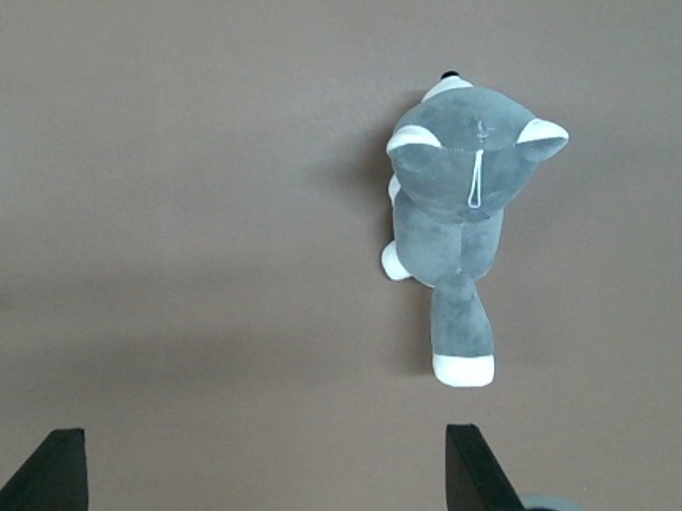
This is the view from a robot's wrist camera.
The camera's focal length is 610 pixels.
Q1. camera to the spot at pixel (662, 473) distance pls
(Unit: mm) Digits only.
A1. 680

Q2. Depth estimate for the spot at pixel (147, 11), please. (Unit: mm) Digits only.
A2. 586

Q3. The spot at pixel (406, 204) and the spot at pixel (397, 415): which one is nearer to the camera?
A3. spot at pixel (406, 204)

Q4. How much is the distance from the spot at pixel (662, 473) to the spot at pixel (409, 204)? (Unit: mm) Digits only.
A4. 416

